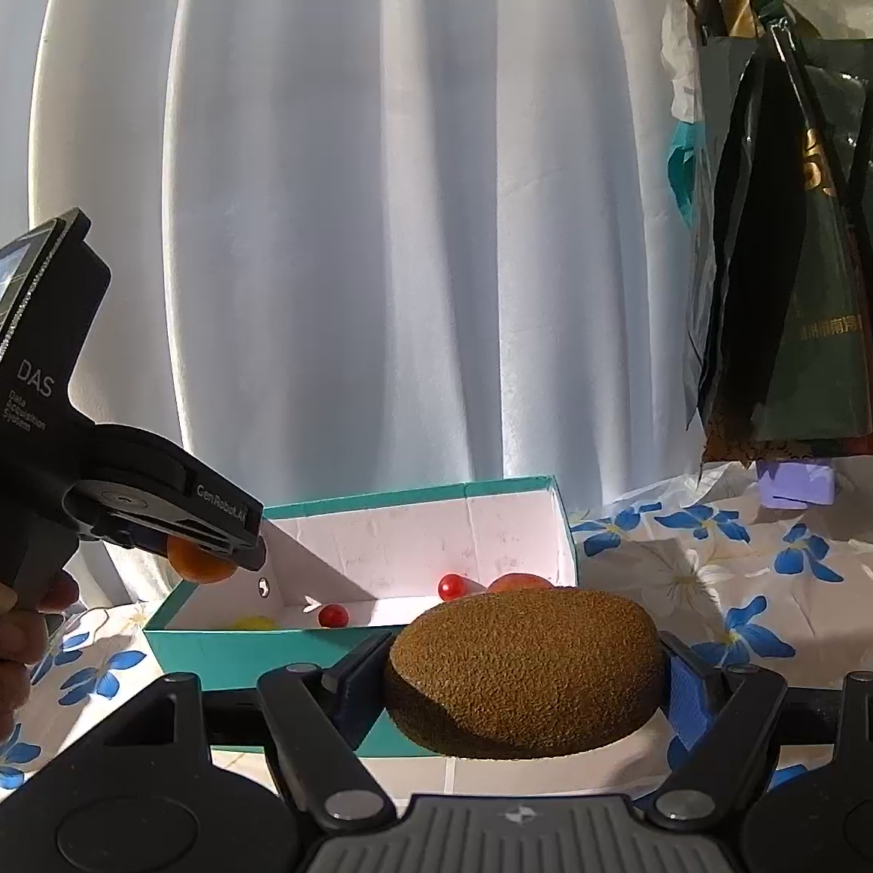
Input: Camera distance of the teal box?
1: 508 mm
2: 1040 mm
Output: 1
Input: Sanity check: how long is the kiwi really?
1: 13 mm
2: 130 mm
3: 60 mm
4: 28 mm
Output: 3
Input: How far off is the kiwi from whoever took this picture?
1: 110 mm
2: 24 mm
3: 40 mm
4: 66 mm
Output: 1
